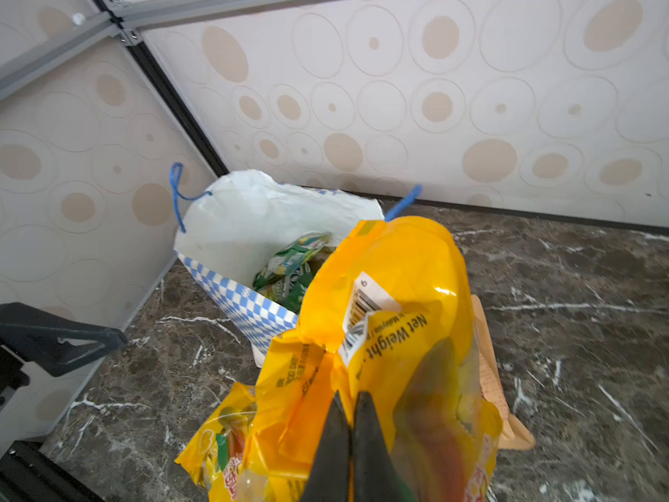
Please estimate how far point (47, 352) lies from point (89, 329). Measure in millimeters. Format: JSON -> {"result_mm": 44}
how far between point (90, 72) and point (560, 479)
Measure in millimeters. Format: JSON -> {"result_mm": 1063}
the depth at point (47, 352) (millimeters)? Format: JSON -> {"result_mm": 233}
